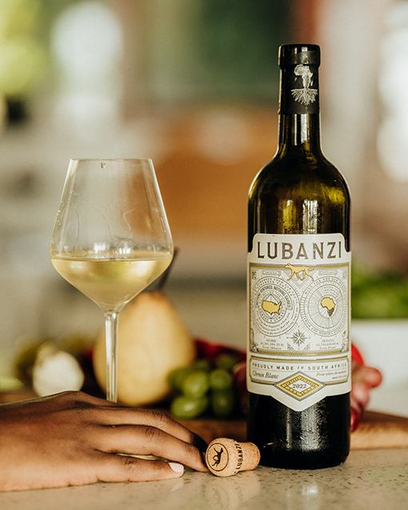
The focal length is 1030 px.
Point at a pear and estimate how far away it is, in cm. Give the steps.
Position in the image: (146, 349)
Edge pixels: (126, 403), (166, 295)
Span in the image = √((166 - 126)² + (403 - 295)²) = 115 px
Real span ≈ 9.7 cm
Depth = focal length · real span / span in the image = 1030 · 9.7 / 115 = 86.9 cm
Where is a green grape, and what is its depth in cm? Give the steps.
Position in the image: (188, 407)
Edge pixels: (170, 409), (207, 404)
Span in the image = √((207 - 170)² + (409 - 404)²) = 37 px
Real span ≈ 3.0 cm
Depth = focal length · real span / span in the image = 1030 · 3.0 / 37 = 83.5 cm
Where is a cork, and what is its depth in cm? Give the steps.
Position in the image: (231, 456)
Edge pixels: (206, 457), (260, 455)
Span in the image = √((260 - 206)² + (457 - 455)²) = 54 px
Real span ≈ 3.8 cm
Depth = focal length · real span / span in the image = 1030 · 3.8 / 54 = 72.5 cm
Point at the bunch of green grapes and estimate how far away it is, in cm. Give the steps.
Position in the image: (204, 388)
Edge pixels: (170, 407), (236, 361)
Span in the image = √((236 - 170)² + (407 - 361)²) = 80 px
Real span ≈ 6.5 cm
Depth = focal length · real span / span in the image = 1030 · 6.5 / 80 = 83.7 cm
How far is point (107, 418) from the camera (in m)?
0.706
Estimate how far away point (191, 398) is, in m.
0.832
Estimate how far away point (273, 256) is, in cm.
72.8
